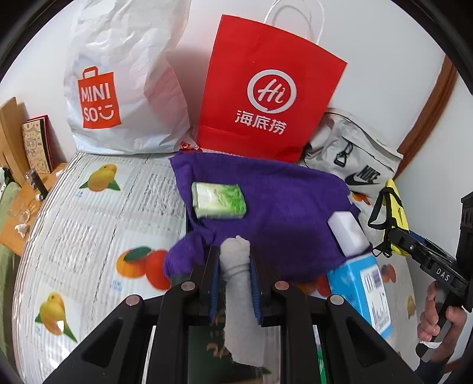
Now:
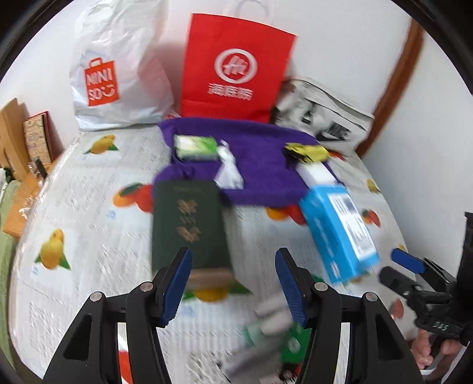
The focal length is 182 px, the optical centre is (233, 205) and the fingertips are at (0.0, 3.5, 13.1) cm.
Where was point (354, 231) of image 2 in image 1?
[376, 309]
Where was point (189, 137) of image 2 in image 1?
[209, 186]
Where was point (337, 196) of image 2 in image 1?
[368, 272]
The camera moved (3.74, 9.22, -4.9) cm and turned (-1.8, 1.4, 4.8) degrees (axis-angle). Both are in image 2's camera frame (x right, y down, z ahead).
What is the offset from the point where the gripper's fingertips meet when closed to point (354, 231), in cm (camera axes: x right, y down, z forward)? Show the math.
Same point in image 1: (376, 309)
Lens distortion: too large to triangulate
Depth by eye ≈ 23.2 cm
Right of the camera ≈ 18.5 cm
Down from the camera ≈ 4.1 cm
Offset = (right, down, depth) - fingertips = (18.5, 4.1, 23.2) - (0.0, 3.5, 13.1) = (18.5, 0.6, 10.1) cm
Between the fingers? no
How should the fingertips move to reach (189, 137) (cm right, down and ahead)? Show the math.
Same point in image 1: (209, 186)
Lens distortion: too large to triangulate
Depth by eye ≈ 31.5 cm
Right of the camera ≈ -8.2 cm
Down from the camera ≈ -12.6 cm
Offset = (right, down, depth) - fingertips = (-8.2, -12.6, 31.5) - (0.0, 3.5, 13.1) = (-8.2, -16.1, 18.4) cm
Between the fingers? no
